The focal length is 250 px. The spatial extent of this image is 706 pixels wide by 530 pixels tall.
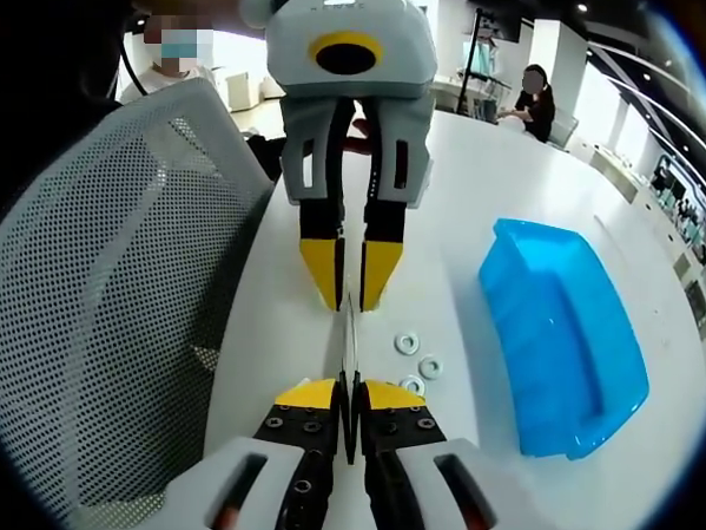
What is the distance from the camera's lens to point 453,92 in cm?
163.9

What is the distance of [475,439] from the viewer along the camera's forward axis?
0.349ft

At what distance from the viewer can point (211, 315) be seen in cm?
17.8

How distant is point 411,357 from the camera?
0.144 m

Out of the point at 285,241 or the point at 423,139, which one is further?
the point at 285,241

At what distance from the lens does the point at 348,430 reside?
10.1 cm

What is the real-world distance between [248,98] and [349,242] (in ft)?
13.361

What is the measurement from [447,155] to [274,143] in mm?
691

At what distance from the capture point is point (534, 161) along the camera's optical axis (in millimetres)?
431

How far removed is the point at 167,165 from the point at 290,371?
7.30 inches

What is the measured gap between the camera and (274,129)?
2371mm

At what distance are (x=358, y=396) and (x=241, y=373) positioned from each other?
0.073 metres

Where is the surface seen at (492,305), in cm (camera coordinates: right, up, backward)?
(10.5, -3.0, -16.6)

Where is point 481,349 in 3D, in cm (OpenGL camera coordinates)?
(8.7, -5.7, -14.6)

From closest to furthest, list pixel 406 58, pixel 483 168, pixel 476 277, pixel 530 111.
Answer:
pixel 406 58 < pixel 476 277 < pixel 483 168 < pixel 530 111

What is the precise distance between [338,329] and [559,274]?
218mm

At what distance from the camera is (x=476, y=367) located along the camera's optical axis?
5.45 inches

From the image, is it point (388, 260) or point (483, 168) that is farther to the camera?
point (483, 168)

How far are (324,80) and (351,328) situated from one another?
0.140m

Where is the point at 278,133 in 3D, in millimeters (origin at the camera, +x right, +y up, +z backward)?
(-770, 1360, -2258)

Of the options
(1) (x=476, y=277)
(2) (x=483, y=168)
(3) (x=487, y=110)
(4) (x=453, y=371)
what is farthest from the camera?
(3) (x=487, y=110)

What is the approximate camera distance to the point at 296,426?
67 millimetres
